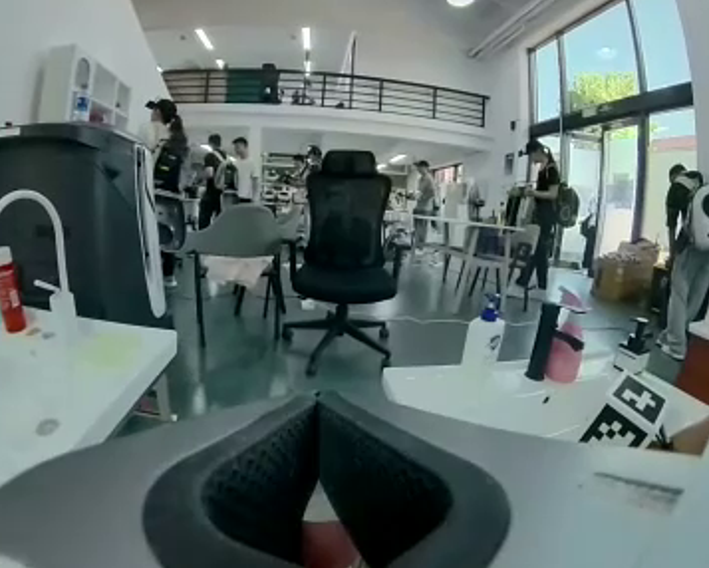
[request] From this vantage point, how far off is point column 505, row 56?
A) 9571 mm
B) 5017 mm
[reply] B)
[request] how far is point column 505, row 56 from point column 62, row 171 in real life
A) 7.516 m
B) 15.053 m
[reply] A)
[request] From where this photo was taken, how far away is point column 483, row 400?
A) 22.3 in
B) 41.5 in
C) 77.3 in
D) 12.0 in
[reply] A)
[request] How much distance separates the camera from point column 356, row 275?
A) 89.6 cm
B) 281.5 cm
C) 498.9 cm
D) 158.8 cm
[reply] D)
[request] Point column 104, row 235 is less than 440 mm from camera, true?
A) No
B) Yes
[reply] A)
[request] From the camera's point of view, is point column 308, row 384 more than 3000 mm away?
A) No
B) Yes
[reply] A)
